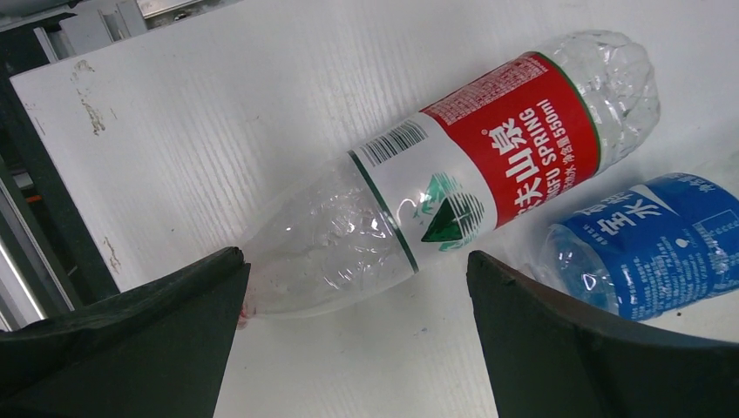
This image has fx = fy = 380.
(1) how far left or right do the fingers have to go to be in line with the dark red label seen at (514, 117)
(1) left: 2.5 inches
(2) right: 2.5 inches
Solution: 2
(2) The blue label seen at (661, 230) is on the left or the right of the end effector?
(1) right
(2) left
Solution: 1
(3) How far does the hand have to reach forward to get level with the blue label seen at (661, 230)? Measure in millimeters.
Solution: 22 millimeters
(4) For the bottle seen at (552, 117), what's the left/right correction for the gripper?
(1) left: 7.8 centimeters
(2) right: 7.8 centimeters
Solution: 2
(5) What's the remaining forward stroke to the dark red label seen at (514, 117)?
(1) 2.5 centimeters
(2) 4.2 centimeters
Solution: 2
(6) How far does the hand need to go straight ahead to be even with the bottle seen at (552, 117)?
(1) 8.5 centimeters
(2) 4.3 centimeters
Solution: 2
